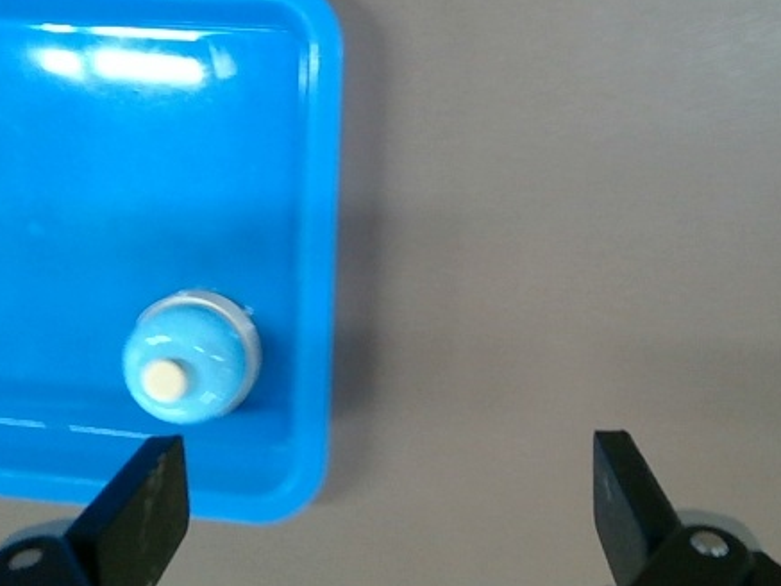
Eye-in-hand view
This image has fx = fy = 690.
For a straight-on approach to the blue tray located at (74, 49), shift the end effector 168 mm left and 111 mm up.
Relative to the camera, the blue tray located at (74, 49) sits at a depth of 344 mm.
